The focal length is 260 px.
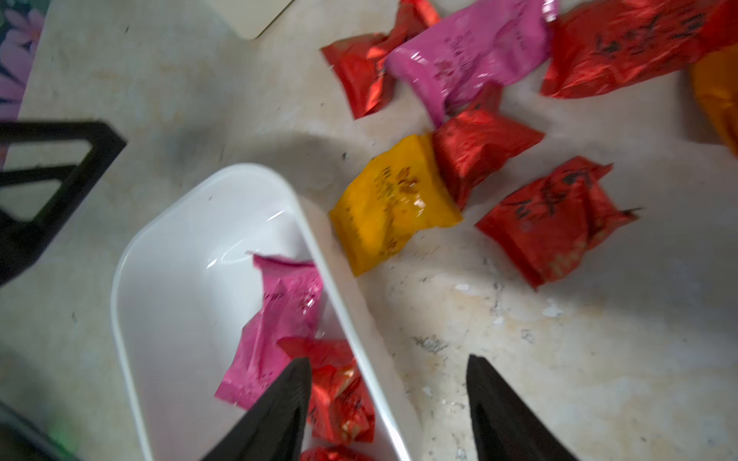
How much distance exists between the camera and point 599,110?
0.174m

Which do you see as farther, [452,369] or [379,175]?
[452,369]

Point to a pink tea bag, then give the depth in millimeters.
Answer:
(279, 315), 178 millimeters

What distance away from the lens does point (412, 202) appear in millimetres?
151

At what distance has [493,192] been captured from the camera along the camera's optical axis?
187 millimetres

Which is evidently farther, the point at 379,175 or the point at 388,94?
the point at 388,94

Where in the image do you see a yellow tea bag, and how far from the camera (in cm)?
[387, 208], 16.0 cm

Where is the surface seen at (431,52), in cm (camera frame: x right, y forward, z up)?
(3.4, 15.1, 9.6)

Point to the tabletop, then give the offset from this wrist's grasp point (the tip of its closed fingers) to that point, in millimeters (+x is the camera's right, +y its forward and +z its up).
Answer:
(560, 379), offset (121, 73, -42)

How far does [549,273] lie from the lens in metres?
0.154

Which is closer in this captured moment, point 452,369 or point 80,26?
point 452,369

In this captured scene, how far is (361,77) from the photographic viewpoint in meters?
0.186

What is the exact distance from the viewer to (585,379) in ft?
0.540

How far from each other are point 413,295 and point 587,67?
6.94 inches

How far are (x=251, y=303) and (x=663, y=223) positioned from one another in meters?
0.303

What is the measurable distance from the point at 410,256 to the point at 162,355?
20.1 centimetres

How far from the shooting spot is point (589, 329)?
0.166m

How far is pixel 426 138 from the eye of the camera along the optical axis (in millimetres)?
158

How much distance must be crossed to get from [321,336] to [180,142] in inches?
9.19

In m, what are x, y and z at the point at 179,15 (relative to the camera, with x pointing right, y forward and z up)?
(-0.210, 0.278, 0.213)

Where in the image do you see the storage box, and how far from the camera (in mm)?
(168, 279), 209 mm
